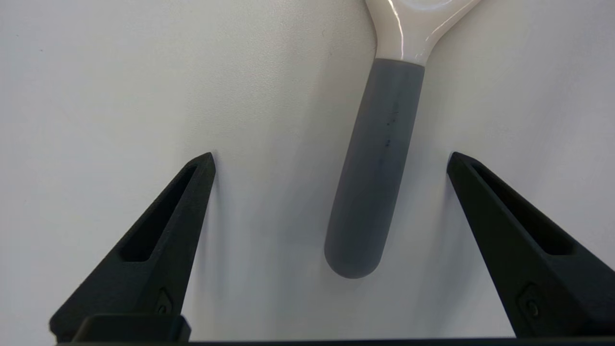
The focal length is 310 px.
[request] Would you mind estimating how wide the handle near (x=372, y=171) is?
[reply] Around 21 mm across.
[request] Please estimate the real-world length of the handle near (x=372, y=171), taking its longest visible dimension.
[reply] Roughly 82 mm.
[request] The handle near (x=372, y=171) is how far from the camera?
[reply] Close to 108 mm.
